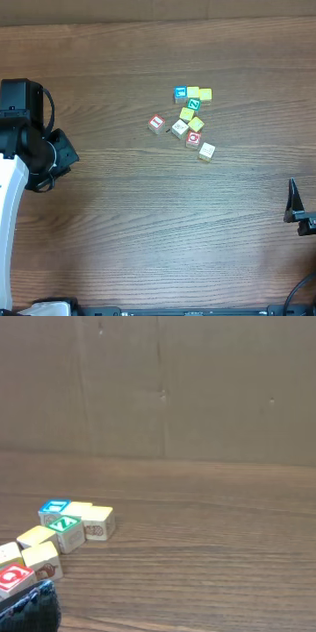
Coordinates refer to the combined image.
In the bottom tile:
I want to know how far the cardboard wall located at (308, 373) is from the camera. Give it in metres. 0.525
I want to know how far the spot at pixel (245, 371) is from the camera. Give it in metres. 0.554
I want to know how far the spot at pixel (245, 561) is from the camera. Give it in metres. 0.375
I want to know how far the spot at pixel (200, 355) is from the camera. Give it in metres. 0.564
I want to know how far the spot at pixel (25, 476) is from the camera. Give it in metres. 0.634
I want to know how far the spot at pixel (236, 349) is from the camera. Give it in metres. 0.544
